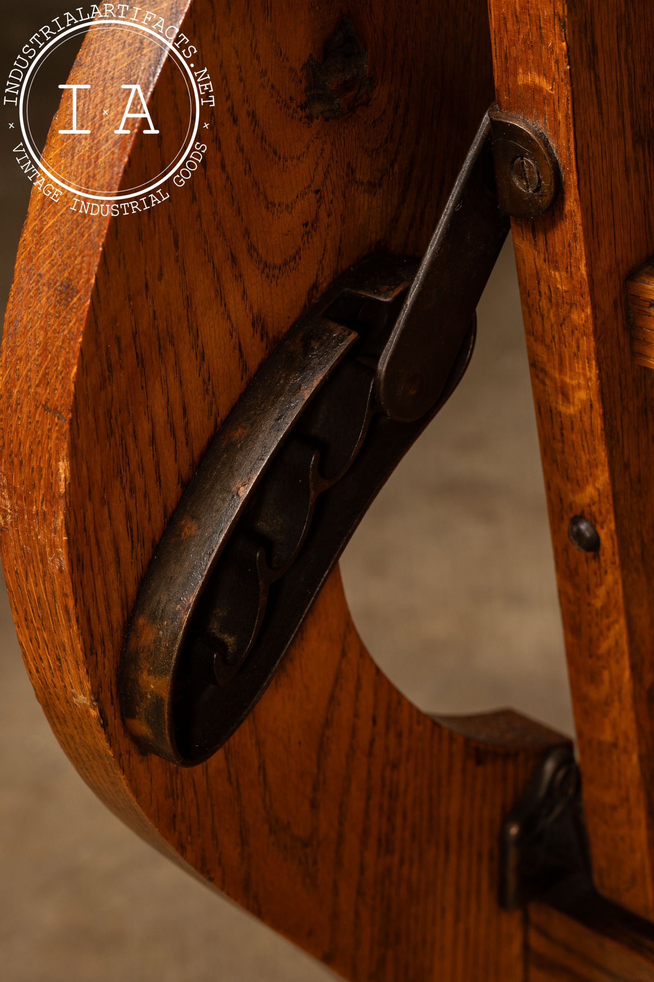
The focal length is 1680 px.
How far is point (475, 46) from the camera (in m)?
0.468
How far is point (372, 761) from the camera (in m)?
0.550
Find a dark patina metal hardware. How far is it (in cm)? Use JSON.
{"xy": [302, 474], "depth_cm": 44.8}
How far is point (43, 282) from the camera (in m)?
0.410
